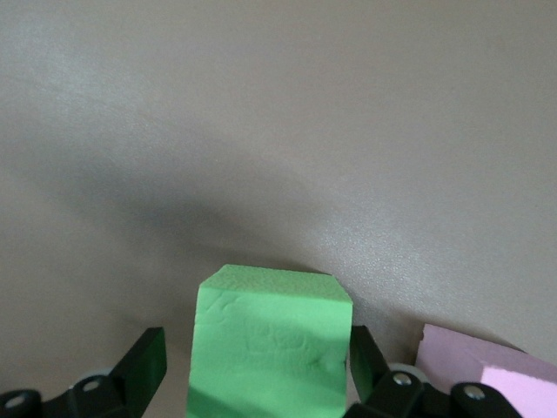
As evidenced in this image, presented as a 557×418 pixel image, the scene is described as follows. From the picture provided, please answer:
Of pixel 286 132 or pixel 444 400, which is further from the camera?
pixel 286 132

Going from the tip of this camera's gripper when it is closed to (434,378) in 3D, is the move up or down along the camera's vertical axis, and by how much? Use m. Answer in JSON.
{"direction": "down", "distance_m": 0.020}

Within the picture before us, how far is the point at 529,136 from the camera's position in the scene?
0.612 ft

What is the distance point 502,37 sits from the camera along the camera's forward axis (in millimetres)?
190

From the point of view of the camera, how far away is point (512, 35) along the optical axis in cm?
19.0

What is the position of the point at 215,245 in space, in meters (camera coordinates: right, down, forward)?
(-0.036, 0.019, 0.189)

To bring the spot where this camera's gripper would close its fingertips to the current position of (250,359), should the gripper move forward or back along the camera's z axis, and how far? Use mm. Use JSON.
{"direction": "back", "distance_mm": 39}

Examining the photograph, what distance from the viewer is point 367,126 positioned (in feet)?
0.62

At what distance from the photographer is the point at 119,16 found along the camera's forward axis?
0.20 metres

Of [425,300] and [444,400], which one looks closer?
[444,400]

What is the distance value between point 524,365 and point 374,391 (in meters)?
0.09

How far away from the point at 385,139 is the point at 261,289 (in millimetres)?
113

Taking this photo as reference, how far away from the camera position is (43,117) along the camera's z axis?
0.644 ft

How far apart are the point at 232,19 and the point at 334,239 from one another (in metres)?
0.14

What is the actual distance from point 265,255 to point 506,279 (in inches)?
5.22

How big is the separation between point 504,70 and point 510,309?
5.25 inches

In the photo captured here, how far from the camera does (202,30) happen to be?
196 millimetres

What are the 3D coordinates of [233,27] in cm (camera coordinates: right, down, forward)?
(-2.7, -10.7, 19.6)

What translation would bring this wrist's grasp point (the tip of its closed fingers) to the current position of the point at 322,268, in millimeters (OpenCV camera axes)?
(34, -28, 23)

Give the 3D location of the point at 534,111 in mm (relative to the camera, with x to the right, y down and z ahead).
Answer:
(143, -55, 187)

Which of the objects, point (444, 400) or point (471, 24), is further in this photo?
point (471, 24)

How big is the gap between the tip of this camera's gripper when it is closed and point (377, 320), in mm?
67

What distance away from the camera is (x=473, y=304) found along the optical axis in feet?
0.60

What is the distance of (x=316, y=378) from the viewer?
0.12 metres
